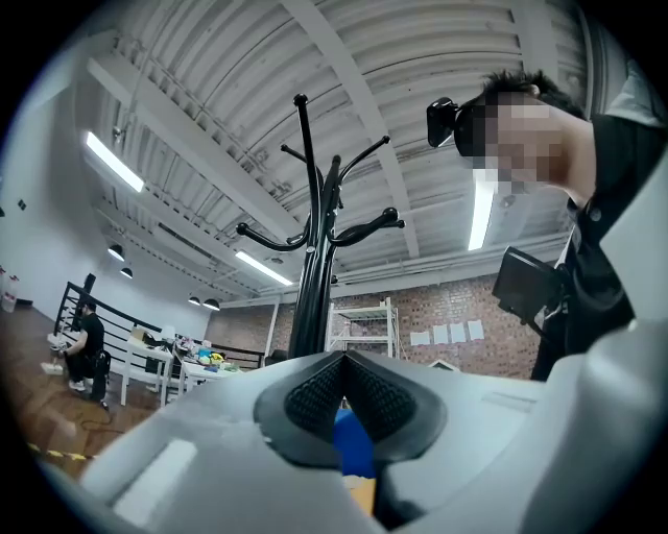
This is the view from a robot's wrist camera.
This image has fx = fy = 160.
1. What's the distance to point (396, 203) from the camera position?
172 centimetres
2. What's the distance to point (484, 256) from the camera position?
196 centimetres
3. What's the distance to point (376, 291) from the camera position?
306 centimetres
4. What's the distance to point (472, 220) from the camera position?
130 centimetres
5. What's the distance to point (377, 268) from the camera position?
271 centimetres
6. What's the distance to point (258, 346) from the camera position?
385 centimetres
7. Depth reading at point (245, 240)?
285 centimetres
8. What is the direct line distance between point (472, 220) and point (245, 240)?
362 centimetres
